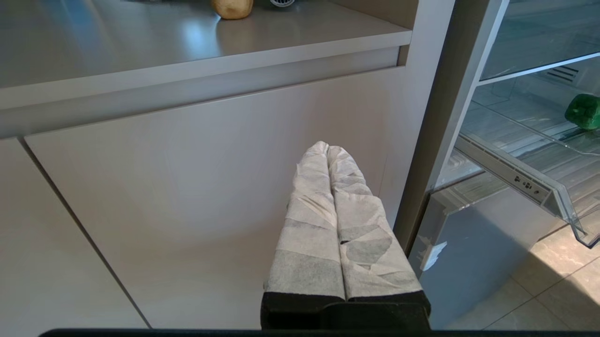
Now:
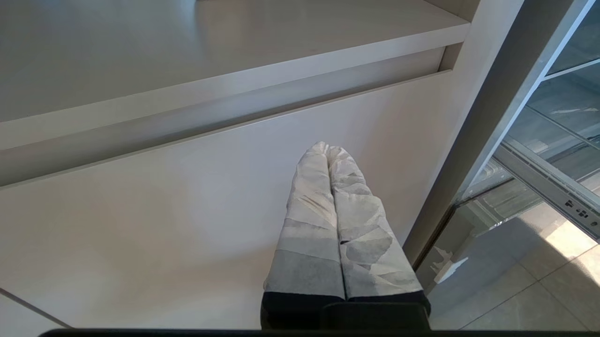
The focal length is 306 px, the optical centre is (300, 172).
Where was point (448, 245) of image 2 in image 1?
[428, 231]
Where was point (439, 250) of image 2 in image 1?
[422, 238]
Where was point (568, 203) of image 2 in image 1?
[516, 178]
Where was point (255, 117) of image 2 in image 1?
[265, 90]
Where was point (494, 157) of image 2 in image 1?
[457, 149]
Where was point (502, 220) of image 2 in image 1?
[470, 202]
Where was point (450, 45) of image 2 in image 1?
[400, 46]
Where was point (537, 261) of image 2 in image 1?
[532, 277]
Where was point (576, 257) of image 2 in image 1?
[570, 274]
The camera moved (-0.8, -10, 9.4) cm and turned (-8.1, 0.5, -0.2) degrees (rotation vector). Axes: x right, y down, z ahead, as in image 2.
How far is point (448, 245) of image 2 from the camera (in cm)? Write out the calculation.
Match in image 1: (428, 231)
Lens distortion: small
Without the rotation = (428, 231) rotated by (8.1, -0.5, 0.2) degrees = (423, 187)
Parallax in y = 187 − 245 = -58 px
Pixels from centre = 187 − 172 = 15 px
Depth = (focal length × move down − pixels from centre × move ahead) / parallax = (306 × (-10) − 15 × 9.4) / (-58) = (-3060 − 141) / (-58) = -3201 / (-58) = 55.2 cm
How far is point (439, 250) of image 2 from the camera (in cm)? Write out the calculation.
Match in image 1: (422, 238)
Lens distortion: small
Without the rotation = (422, 238) rotated by (8.1, -0.5, 0.2) degrees = (416, 194)
Parallax in y = 194 − 250 = -56 px
Pixels from centre = 194 − 172 = 22 px
Depth = (focal length × move down − pixels from centre × move ahead) / parallax = (306 × (-10) − 22 × 9.4) / (-56) = (-3060 − 206.8) / (-56) = -3266.8 / (-56) = 58.3 cm
